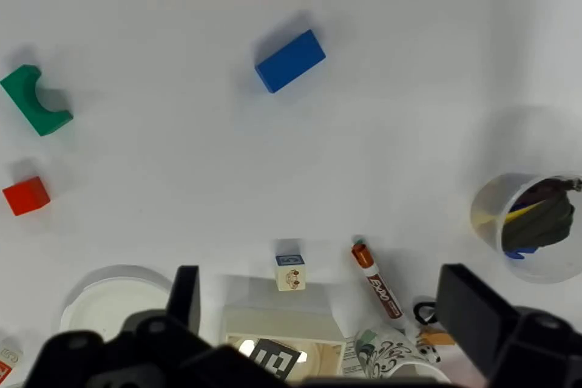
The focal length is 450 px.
Input: Going by the image alone, is the block @ (300, 55) on the right or the left of the white plate @ (122, 295)?
Output: right
Input: Is the 5 cm opening of the gripper wide enough for the block @ (300, 55)?
Output: yes
Input: Image-space vertical direction needed to move the white plate @ (122, 295) onto the block @ (300, 55): up or down?
Output: up
